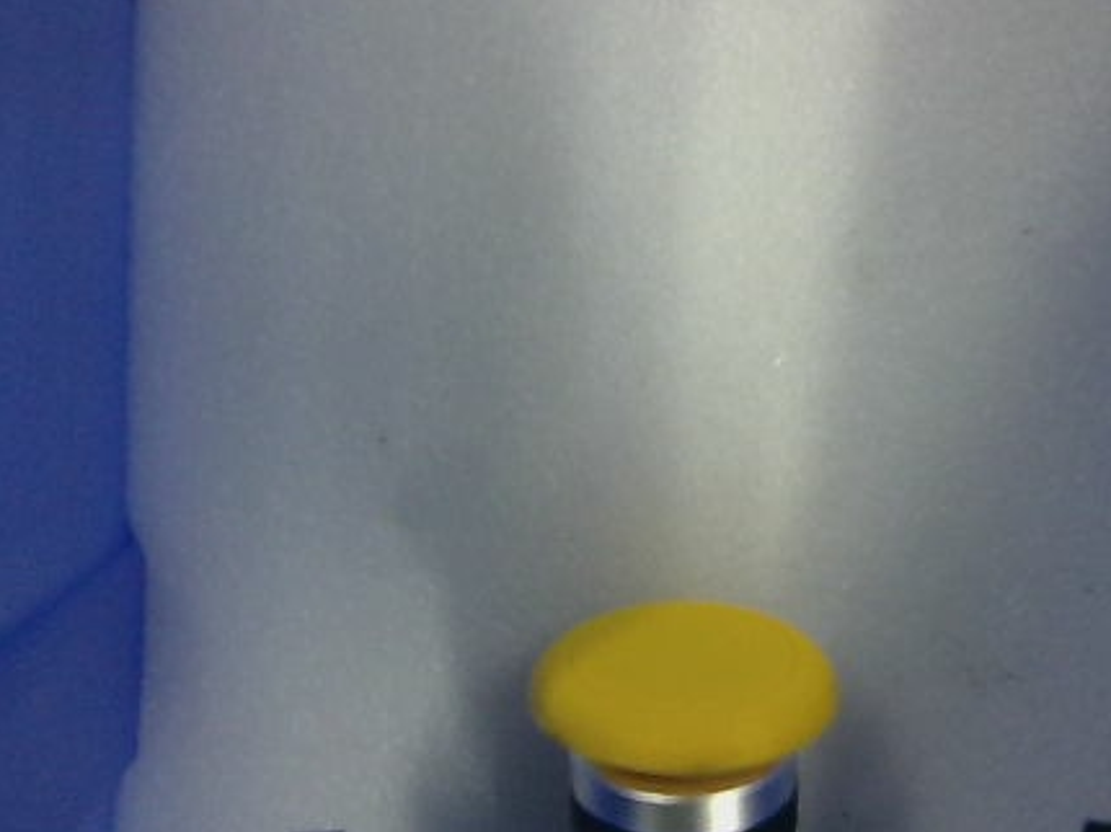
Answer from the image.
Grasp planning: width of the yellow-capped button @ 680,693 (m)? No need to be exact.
0.04m
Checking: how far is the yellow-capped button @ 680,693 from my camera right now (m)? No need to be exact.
0.15m
